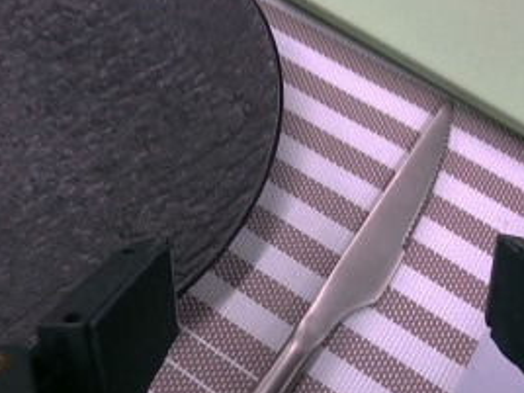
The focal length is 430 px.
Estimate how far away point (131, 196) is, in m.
0.179
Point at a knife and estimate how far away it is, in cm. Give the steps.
Location: (364, 272)
Endpoints: (327, 281), (364, 306)
Size in pixels = √((364 - 327)² + (306 - 281)²) = 45 px
Physical size ≈ 1.8 cm
Distance = focal length × physical size / size in pixels = 430 × 1.8 / 45 = 17.2 cm
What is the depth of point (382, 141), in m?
0.194
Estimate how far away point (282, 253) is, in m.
0.179
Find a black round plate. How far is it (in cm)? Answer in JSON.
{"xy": [85, 106], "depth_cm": 19.5}
